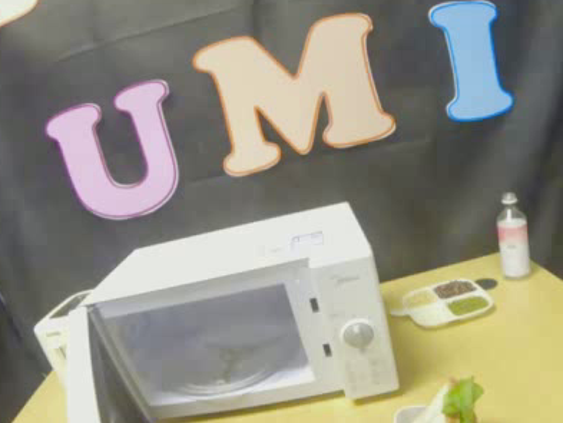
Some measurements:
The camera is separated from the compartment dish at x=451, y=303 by 31 inches.
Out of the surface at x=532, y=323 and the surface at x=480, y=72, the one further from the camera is the surface at x=480, y=72.
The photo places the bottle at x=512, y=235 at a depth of 32 inches.
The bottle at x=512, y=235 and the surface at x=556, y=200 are 10 inches apart.
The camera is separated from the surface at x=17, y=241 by 39 inches.
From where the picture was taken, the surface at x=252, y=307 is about 33 inches away.
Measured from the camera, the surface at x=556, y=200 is 37 inches away.
